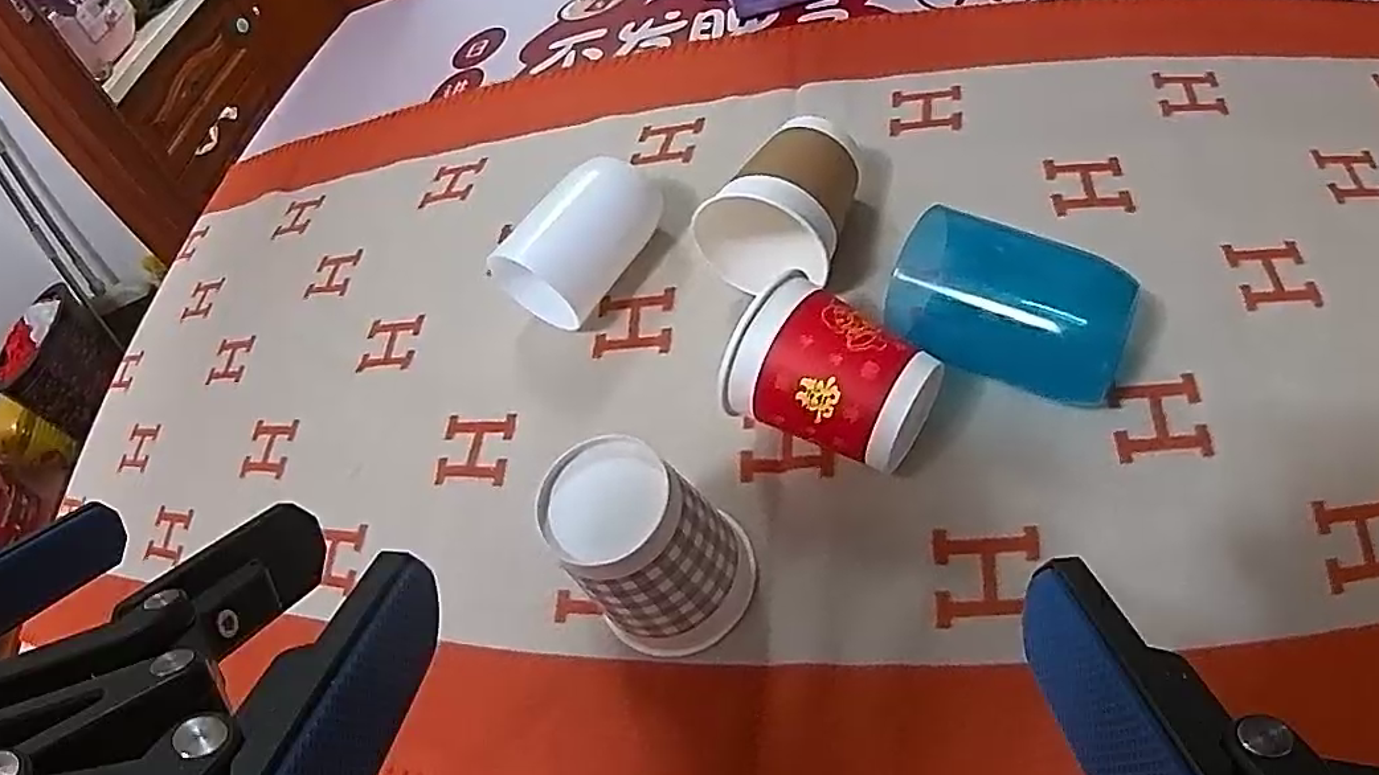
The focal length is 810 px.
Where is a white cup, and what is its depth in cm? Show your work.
Location: (576, 238)
Opposite edges: (527, 309), (632, 166)
Size in the image = √((632 − 527)² + (309 − 166)²) = 177 px
Real size ≈ 10.5 cm
Depth = focal length × real size ÷ size in the image = 810 × 10.5 ÷ 177 = 48.1 cm
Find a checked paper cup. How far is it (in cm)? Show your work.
Location: (647, 553)
Opposite edges: (595, 604), (694, 488)
Size in the image = √((694 − 595)² + (604 − 488)²) = 153 px
Real size ≈ 5.9 cm
Depth = focal length × real size ÷ size in the image = 810 × 5.9 ÷ 153 = 31.2 cm
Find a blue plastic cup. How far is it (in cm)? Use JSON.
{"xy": [1013, 302], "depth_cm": 33.5}
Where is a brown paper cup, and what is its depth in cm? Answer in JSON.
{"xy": [777, 213], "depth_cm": 39.4}
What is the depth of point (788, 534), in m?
0.362
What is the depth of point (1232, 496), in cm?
30.8
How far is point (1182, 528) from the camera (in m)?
0.309
